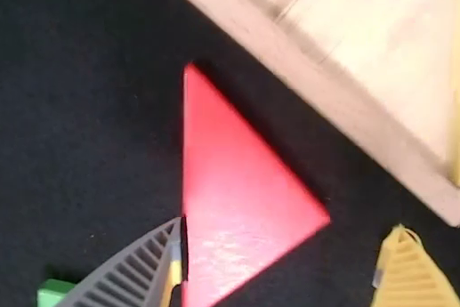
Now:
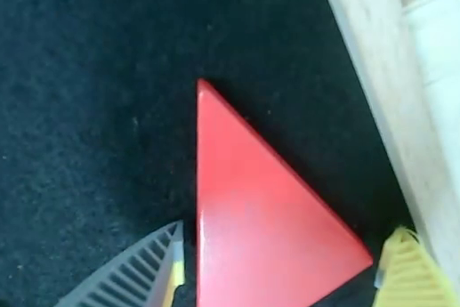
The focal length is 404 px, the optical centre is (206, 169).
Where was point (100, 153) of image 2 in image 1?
[119, 131]
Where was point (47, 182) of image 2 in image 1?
[88, 164]
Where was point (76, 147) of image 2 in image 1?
[100, 131]
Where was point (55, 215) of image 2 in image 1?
[100, 190]
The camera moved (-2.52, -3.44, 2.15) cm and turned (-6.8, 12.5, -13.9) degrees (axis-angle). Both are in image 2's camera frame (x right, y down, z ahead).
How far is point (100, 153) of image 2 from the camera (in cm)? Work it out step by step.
Same point in image 1: (119, 131)
Lens distortion: small
With the camera's turn undone = (119, 131) rotated by (6.8, -12.5, 13.9) degrees = (38, 44)
Parallax in y = 44 − 153 = -109 px
Pixels from centre = 44 − 169 = -125 px
Depth = (focal length × move down − pixels from centre × move ahead) / parallax = (404 × (-3.44) − (-125) × 2.15) / (-109) = (-1389.76 − (-268.75)) / (-109) = -1121.01 / (-109) = 10.3 cm
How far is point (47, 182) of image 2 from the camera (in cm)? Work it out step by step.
Same point in image 1: (88, 164)
Lens distortion: small
With the camera's turn undone = (88, 164) rotated by (6.8, -12.5, 13.9) degrees = (-6, 70)
Parallax in y = 70 − 182 = -112 px
Pixels from centre = 70 − 169 = -99 px
Depth = (focal length × move down − pixels from centre × move ahead) / parallax = (404 × (-3.44) − (-99) × 2.15) / (-112) = (-1389.76 − (-212.85)) / (-112) = -1176.91 / (-112) = 10.5 cm
